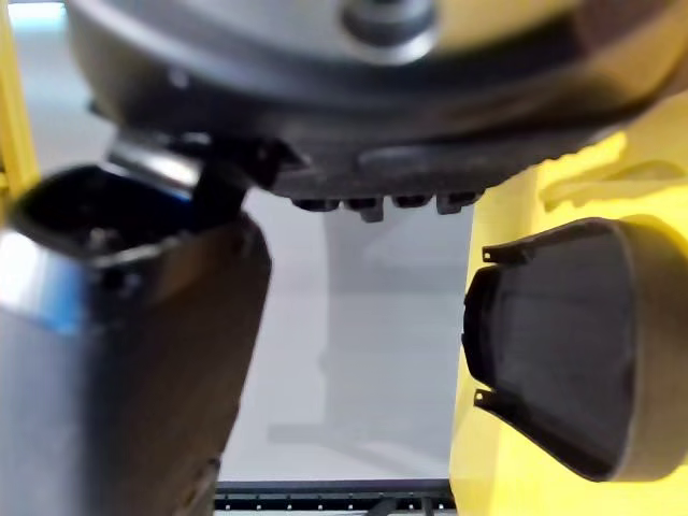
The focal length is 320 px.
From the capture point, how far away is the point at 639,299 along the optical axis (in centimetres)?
15.0

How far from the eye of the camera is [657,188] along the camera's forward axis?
163mm

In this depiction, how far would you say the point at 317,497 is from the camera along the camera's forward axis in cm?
66.3

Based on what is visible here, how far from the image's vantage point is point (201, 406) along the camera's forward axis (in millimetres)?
60

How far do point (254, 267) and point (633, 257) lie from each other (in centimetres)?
17.5

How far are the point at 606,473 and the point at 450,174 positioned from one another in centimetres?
17.9

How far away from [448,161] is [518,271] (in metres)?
0.238

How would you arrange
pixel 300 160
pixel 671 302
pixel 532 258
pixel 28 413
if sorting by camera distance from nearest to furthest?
pixel 28 413
pixel 300 160
pixel 671 302
pixel 532 258

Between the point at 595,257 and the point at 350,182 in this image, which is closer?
the point at 350,182

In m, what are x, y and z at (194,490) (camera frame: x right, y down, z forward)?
(-0.033, 0.047, 0.068)

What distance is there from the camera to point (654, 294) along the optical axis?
15.0 centimetres

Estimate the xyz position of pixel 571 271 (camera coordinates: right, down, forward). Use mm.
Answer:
(133, 4, 200)

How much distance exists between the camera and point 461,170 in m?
0.068

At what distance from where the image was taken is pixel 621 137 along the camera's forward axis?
187 millimetres

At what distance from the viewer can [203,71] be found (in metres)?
0.044

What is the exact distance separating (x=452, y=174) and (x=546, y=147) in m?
0.018

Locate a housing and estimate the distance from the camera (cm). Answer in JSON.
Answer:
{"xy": [569, 345], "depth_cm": 19.7}

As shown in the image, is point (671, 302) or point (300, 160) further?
point (671, 302)
